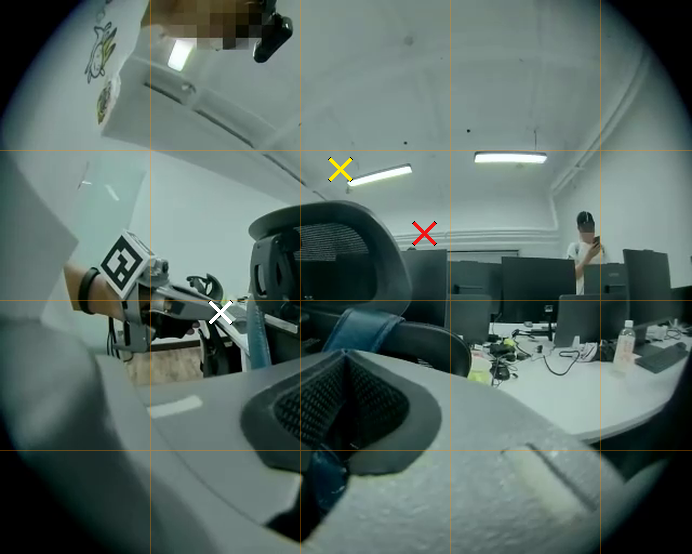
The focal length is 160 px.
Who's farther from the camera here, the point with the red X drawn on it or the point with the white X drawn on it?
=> the point with the red X drawn on it
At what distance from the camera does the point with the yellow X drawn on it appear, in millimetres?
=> approx. 3007 millimetres
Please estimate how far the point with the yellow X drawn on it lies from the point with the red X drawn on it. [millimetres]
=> approx. 2161 millimetres
